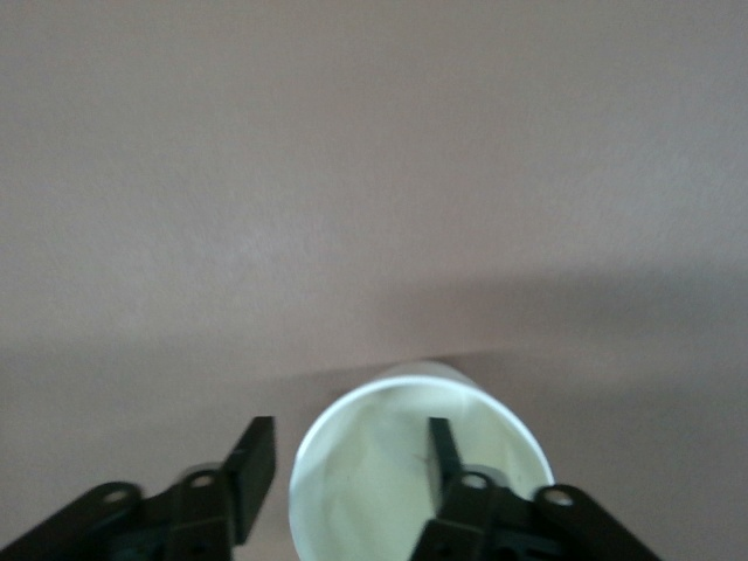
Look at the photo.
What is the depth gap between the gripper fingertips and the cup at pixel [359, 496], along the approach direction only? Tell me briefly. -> The approach-axis offset between the TCP and the cup at pixel [359, 496] is 0.006 m.
